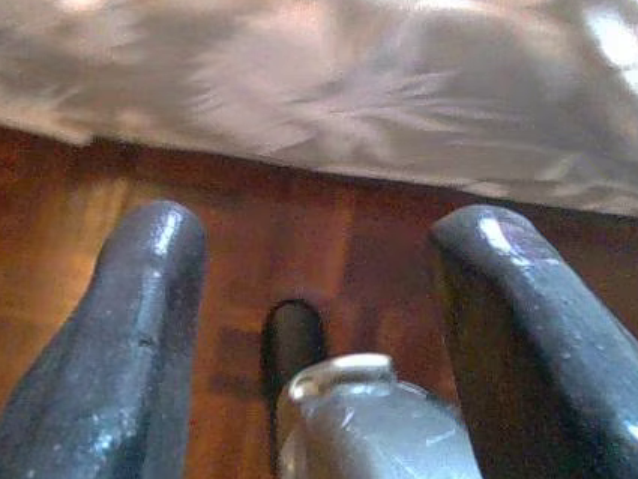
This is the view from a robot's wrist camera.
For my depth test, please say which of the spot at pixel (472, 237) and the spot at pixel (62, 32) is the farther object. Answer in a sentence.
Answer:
For the spot at pixel (472, 237) versus the spot at pixel (62, 32), the deeper object is the spot at pixel (62, 32).
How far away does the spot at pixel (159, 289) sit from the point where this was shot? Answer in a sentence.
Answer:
From the viewpoint of this photo, the spot at pixel (159, 289) is 2.9 in away.
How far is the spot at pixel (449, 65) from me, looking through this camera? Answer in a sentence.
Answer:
From where the picture was taken, the spot at pixel (449, 65) is about 11.9 in away.
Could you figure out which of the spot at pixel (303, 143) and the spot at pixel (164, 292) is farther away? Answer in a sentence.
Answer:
Between the spot at pixel (303, 143) and the spot at pixel (164, 292), the one lying at greater depth is the spot at pixel (303, 143).
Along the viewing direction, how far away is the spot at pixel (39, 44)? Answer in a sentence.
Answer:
The spot at pixel (39, 44) appears at a camera distance of 12.2 in.
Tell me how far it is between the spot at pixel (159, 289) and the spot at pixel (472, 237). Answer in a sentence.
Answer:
Going straight from the spot at pixel (159, 289) to the spot at pixel (472, 237) covers 1.8 in.
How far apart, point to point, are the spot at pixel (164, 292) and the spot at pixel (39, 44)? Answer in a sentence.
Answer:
The segment joining the spot at pixel (164, 292) and the spot at pixel (39, 44) has a length of 11.5 in.
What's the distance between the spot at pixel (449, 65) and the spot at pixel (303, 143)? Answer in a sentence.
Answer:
In the real scene, the spot at pixel (449, 65) and the spot at pixel (303, 143) are separated by 5.4 in, point to point.
